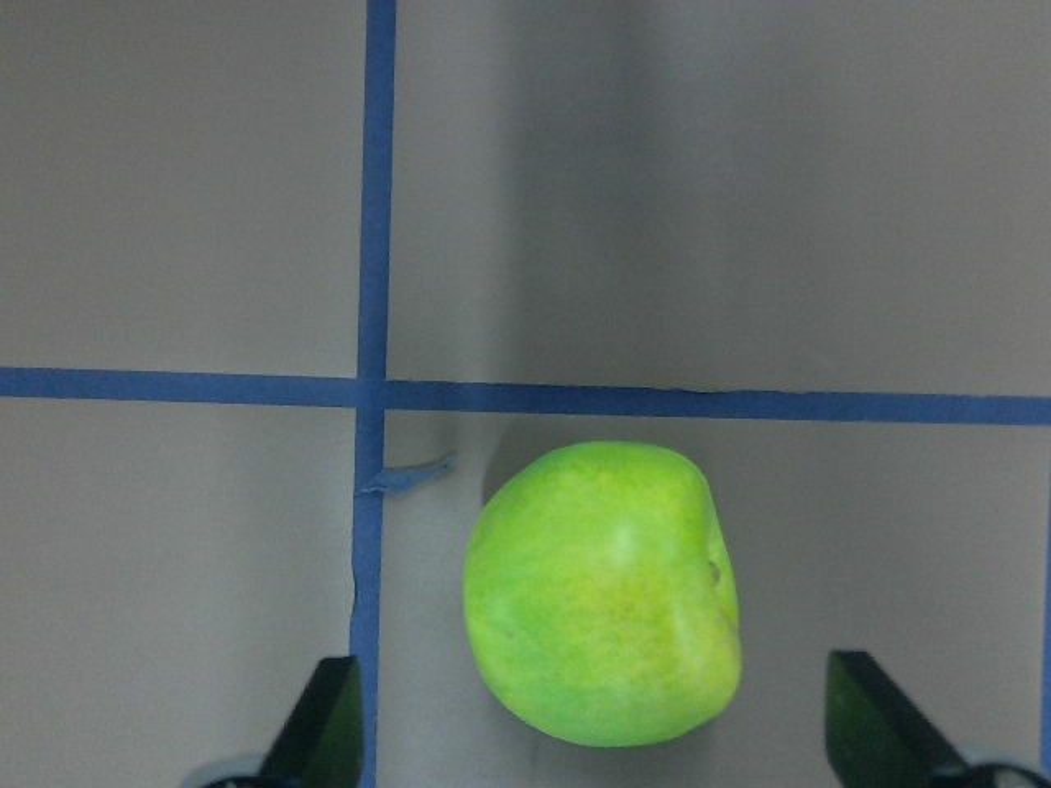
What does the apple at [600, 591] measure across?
around 8.0 cm
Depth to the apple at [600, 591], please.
around 18.3 cm
